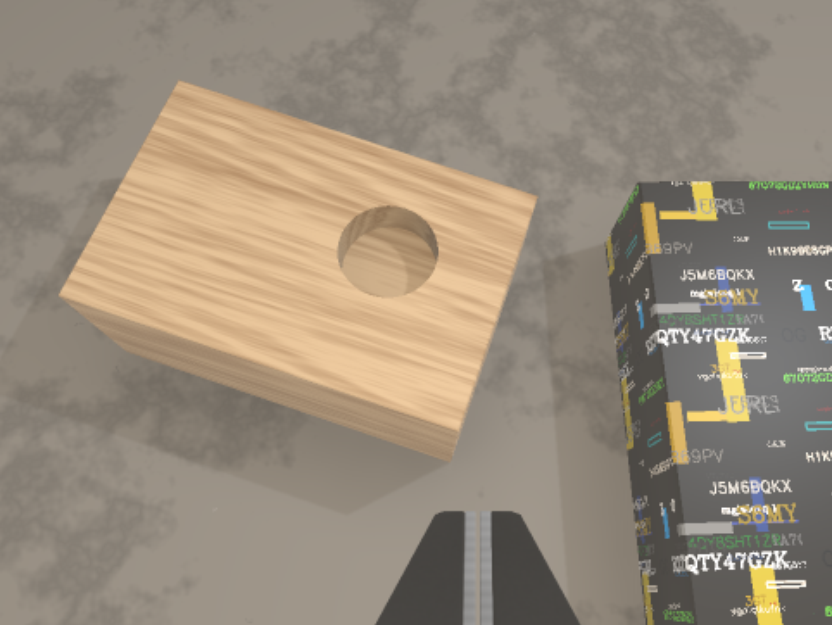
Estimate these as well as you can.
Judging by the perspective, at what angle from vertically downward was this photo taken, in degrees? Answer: about 20 deg
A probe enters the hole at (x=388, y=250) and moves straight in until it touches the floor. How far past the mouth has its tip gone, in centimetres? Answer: about 1.6 centimeters
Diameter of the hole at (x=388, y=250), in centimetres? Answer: about 3.2 centimeters
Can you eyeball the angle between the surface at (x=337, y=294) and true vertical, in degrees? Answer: about 90 deg
